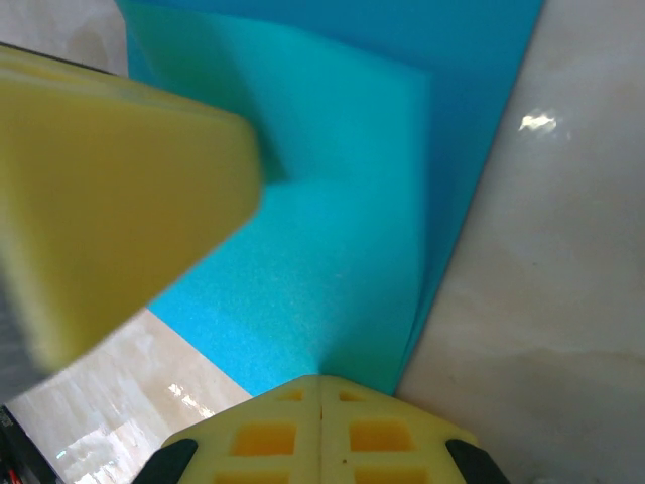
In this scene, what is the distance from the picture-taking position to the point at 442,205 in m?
0.06

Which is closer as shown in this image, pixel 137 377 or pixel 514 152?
pixel 514 152

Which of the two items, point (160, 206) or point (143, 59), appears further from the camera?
point (143, 59)

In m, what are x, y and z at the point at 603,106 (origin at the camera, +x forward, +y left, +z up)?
(0.049, -0.035, 0.017)

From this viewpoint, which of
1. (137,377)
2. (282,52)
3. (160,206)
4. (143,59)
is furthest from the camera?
(137,377)

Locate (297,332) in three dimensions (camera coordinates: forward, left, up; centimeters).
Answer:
(9.1, 0.6, -2.0)

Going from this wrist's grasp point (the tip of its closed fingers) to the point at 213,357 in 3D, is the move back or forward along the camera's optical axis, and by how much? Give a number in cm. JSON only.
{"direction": "forward", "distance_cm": 2.3}

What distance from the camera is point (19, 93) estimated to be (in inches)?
1.49

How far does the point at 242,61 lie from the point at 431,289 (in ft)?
0.19

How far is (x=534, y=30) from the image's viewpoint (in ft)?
0.17

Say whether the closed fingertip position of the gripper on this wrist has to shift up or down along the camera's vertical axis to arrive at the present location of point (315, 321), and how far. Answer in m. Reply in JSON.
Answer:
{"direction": "up", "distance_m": 0.019}

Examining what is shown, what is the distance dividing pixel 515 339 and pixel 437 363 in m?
0.01

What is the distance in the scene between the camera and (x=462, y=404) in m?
0.07

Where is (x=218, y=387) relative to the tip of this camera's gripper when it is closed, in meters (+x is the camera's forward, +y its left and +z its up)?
(0.027, 0.033, -0.008)

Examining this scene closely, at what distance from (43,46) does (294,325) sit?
0.13m

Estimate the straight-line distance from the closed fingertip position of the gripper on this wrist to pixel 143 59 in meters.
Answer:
0.10

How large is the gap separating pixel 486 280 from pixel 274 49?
0.06 meters

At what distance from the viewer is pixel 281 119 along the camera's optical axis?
0.251 feet

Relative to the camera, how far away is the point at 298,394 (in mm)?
81

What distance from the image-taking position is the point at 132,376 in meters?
0.16

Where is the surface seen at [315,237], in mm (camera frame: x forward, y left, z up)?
(80, 1, 2)

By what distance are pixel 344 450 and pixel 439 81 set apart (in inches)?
2.26

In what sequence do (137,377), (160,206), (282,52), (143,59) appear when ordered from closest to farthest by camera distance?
(160,206)
(282,52)
(143,59)
(137,377)

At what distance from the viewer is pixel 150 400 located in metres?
0.15

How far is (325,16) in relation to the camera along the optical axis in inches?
2.61

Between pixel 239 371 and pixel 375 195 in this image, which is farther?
pixel 239 371

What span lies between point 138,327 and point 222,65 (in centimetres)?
10.1
